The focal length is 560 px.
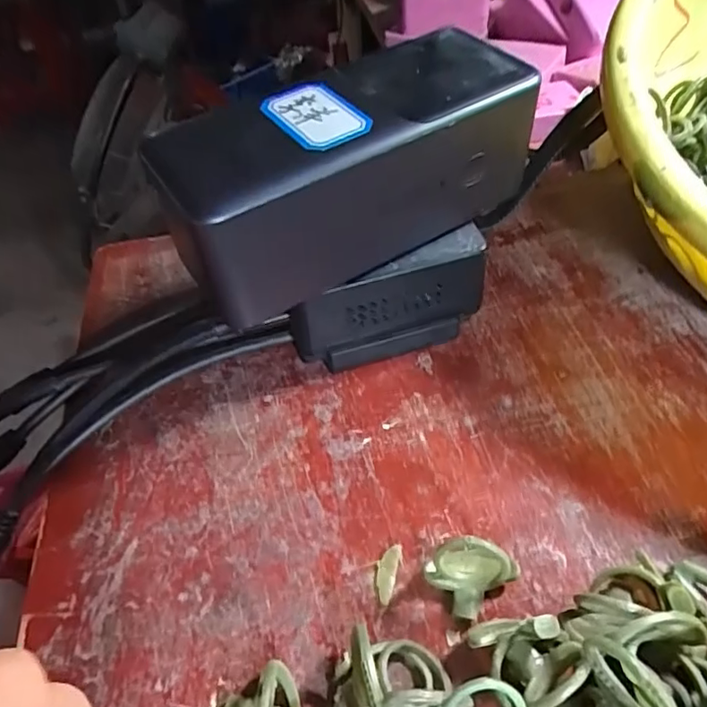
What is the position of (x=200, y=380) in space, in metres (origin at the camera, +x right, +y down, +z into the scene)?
(-0.066, 0.012, 0.240)

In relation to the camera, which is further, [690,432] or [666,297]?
[666,297]

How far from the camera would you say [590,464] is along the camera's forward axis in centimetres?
20.2

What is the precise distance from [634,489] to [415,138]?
14.0 cm

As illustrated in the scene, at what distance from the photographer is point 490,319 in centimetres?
24.8

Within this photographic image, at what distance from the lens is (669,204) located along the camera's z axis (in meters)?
0.181

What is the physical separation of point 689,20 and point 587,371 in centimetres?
17.0

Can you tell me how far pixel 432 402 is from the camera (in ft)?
0.735

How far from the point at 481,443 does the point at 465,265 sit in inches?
2.66

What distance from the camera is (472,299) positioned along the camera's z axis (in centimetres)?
22.8

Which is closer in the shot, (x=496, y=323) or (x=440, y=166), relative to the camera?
(x=440, y=166)

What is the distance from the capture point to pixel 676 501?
0.634 ft

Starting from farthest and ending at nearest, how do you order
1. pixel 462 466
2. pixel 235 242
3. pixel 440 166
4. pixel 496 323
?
1. pixel 496 323
2. pixel 462 466
3. pixel 440 166
4. pixel 235 242

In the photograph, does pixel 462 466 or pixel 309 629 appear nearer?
pixel 309 629

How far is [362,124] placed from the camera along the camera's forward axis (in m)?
0.171

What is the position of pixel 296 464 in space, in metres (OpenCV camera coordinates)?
(-0.021, 0.042, 0.211)

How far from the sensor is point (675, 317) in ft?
0.798

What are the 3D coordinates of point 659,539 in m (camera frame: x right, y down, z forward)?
(0.101, 0.061, 0.186)

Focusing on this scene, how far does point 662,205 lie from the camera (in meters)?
0.182

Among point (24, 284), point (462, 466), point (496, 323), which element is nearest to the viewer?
point (462, 466)

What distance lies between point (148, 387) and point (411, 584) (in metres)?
0.126

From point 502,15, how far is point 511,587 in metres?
0.454

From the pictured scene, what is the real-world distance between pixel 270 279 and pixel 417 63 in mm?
91
